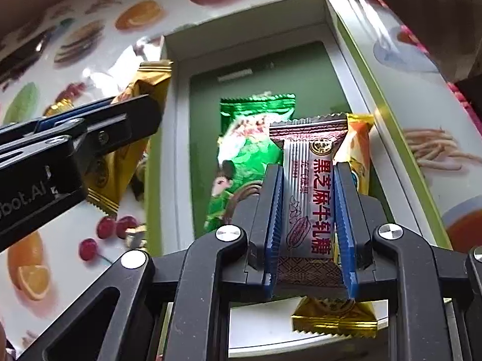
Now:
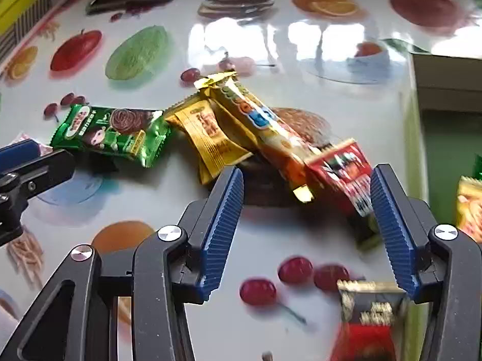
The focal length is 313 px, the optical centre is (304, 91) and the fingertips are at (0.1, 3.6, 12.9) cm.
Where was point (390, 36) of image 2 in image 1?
[180, 25]
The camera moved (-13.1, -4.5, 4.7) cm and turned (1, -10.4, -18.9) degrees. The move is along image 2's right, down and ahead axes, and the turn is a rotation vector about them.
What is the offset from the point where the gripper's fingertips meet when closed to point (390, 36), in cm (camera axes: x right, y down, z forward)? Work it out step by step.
Match in image 1: (180, 25)
Lens distortion: too large to triangulate
Depth by eye ≈ 29.8 cm
Right of the camera ≈ 8.6 cm
Down from the camera ≈ -5.5 cm
From the fingertips = (right, down, depth) − fingertips = (8.6, -5.5, 29.8) − (0.1, 3.6, 12.9) = (8.5, -9.1, 16.9) cm
Between the fingers? no
